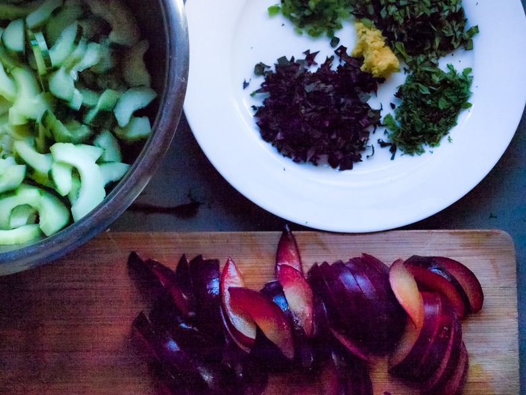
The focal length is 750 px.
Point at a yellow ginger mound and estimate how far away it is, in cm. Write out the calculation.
Position in the image: (374, 52)
Edges: (355, 23), (389, 75)
Size in the image = √((389 − 355)² + (75 − 23)²) = 62 px
Real size ≈ 4.7 cm
Distance = focal length × real size / size in the image = 750 × 4.7 / 62 = 56.9 cm
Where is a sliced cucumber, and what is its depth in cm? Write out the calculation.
Position in the image: (87, 177)
Edges: (68, 143), (94, 208)
Size in the image = √((94 − 68)² + (208 − 143)²) = 70 px
Real size ≈ 4.5 cm
Distance = focal length × real size / size in the image = 750 × 4.5 / 70 = 48.2 cm
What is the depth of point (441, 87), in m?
0.575
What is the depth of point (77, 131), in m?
0.502
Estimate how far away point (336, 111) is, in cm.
56.6
